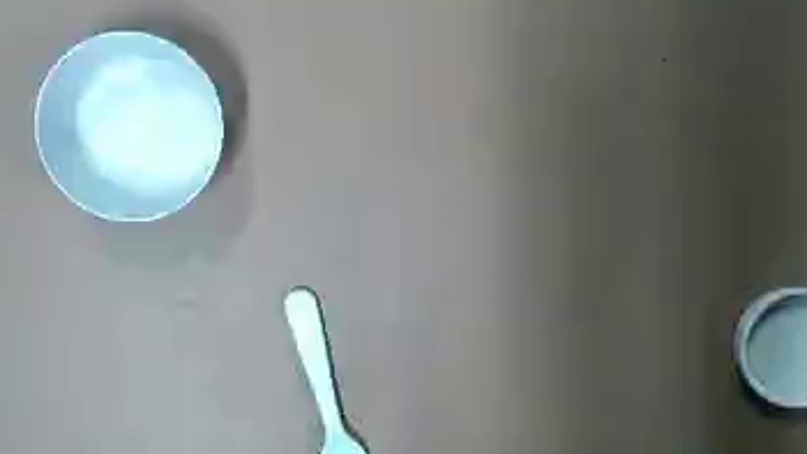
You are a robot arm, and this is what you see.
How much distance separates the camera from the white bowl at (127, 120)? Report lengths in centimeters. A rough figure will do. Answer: 60 cm.
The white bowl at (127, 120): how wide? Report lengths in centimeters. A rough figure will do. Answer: 12 cm.
